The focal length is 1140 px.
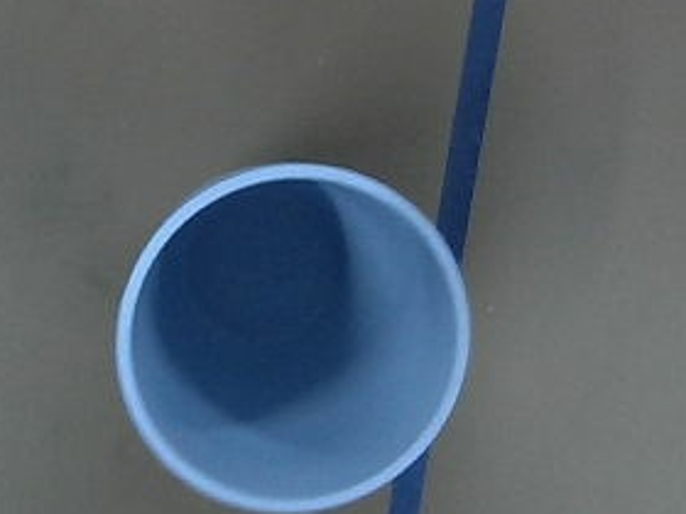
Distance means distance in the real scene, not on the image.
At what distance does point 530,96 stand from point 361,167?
0.185ft

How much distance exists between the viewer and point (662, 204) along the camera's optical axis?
370 mm

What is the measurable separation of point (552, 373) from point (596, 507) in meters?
0.046

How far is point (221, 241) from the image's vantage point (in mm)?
351

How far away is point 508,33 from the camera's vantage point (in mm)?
355

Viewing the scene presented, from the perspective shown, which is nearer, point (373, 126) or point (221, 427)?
point (221, 427)

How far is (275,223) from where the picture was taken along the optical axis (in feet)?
1.157

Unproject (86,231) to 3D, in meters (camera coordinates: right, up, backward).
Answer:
(-0.079, 0.008, -0.344)

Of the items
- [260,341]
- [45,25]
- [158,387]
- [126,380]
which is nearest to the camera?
[126,380]

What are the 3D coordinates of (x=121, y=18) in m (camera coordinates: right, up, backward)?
(-0.067, 0.072, -0.337)

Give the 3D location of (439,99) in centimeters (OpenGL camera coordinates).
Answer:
(2.9, 4.9, -35.5)

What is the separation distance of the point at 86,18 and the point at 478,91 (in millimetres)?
122

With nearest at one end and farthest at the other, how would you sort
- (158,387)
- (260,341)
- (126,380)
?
1. (126,380)
2. (158,387)
3. (260,341)

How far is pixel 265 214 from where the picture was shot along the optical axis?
0.352 m

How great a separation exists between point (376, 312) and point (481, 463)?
7.0 centimetres

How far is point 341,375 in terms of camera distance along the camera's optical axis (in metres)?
0.325

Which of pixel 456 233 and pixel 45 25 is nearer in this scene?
pixel 45 25

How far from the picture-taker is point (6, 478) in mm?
351

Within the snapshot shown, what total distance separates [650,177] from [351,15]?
0.106 m

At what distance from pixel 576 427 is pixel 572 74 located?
0.365 ft

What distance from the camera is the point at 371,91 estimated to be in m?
0.352

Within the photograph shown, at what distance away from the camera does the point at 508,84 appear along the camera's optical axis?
0.358 m

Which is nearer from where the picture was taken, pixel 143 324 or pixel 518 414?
pixel 143 324
